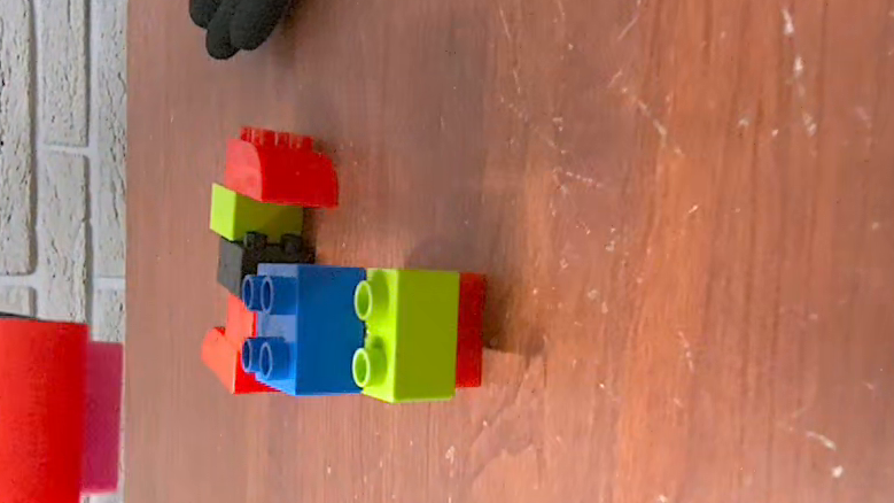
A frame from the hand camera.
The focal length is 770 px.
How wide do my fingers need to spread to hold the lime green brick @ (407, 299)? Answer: approximately 2.3 cm
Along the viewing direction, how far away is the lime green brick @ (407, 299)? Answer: approximately 19.2 cm
